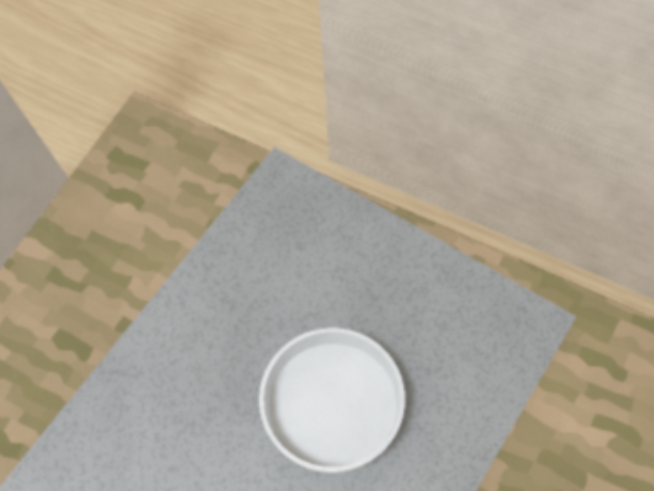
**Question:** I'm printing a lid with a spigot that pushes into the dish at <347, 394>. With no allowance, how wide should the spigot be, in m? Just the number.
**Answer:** 0.093

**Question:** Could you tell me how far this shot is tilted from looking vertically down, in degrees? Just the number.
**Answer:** 26

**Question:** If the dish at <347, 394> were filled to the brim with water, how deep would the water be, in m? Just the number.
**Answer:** 0.022

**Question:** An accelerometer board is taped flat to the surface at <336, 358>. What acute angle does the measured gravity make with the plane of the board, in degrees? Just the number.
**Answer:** 90

